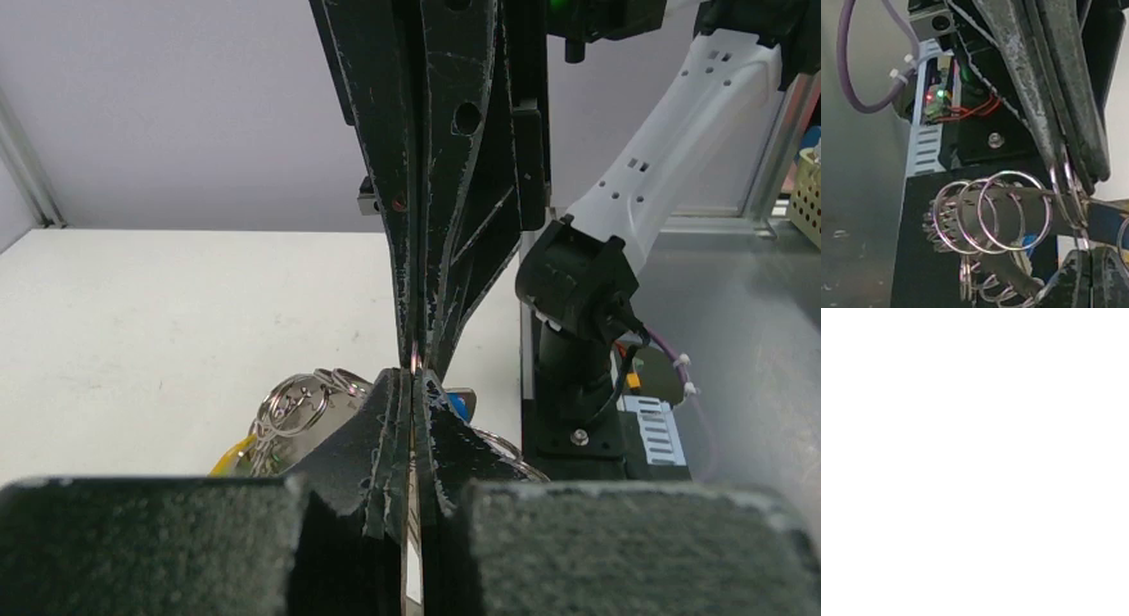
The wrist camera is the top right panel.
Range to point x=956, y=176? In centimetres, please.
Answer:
Along the camera's viewing axis, point x=956, y=176 is 51.6 centimetres out.
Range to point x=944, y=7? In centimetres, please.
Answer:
Along the camera's viewing axis, point x=944, y=7 is 20.2 centimetres out.
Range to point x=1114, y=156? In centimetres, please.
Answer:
Along the camera's viewing axis, point x=1114, y=156 is 48.2 centimetres out.
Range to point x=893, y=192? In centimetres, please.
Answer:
Along the camera's viewing axis, point x=893, y=192 is 52.7 centimetres out.
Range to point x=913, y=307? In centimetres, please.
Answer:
Along the camera's viewing axis, point x=913, y=307 is 45.0 centimetres out.
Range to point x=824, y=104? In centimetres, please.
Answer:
Along the camera's viewing axis, point x=824, y=104 is 62.0 centimetres out.
